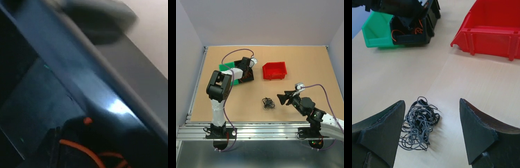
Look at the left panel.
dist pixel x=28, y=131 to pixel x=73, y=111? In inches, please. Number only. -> 1.6
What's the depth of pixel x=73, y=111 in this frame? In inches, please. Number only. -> 6.3
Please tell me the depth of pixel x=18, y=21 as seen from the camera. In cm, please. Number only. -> 7.8
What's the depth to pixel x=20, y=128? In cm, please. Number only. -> 18.6
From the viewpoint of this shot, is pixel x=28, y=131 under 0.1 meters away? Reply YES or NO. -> NO
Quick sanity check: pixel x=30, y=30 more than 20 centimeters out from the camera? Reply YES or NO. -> NO
